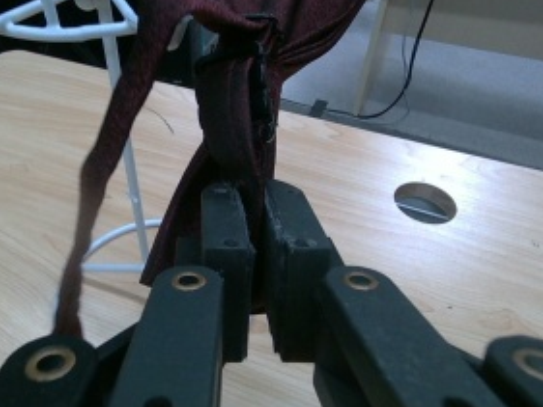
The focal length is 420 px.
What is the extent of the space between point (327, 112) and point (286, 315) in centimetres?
166.1

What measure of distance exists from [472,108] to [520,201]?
151.4 centimetres

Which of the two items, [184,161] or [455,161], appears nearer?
[184,161]

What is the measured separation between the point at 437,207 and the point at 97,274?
277mm

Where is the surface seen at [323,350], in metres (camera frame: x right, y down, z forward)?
(0.009, 0.027, 0.079)

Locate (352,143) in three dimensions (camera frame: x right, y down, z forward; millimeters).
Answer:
(77, -59, 423)

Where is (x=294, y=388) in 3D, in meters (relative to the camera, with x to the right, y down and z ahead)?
(0.013, 0.108, 0.251)

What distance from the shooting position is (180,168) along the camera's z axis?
0.38m

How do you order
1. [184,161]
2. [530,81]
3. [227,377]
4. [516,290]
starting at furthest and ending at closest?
[530,81] > [184,161] > [516,290] > [227,377]

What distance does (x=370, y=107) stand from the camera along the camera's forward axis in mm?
1697

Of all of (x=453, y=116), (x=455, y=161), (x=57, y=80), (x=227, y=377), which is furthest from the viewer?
(x=453, y=116)

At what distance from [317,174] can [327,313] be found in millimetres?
317

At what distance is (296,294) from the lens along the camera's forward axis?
80 millimetres

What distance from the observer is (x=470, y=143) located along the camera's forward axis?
158.4 cm

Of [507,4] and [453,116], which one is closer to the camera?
[507,4]

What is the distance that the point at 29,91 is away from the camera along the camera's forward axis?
1.498 ft

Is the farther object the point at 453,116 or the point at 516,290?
the point at 453,116

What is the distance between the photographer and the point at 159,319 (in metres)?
0.06

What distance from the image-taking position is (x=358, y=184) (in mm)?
380

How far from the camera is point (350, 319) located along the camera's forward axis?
6.5 centimetres

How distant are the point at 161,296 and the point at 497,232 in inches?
13.60

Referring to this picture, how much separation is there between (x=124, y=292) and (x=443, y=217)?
10.13 inches

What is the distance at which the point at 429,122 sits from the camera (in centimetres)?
166.3
